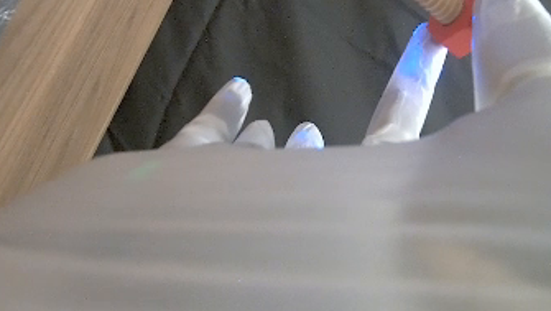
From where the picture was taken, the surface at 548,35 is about 8.0 cm away.
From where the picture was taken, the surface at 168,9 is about 50.3 cm away.
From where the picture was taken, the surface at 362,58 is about 52.6 cm away.
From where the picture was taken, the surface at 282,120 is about 52.6 cm away.
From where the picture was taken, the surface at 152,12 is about 45.6 cm away.
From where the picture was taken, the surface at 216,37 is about 51.2 cm away.
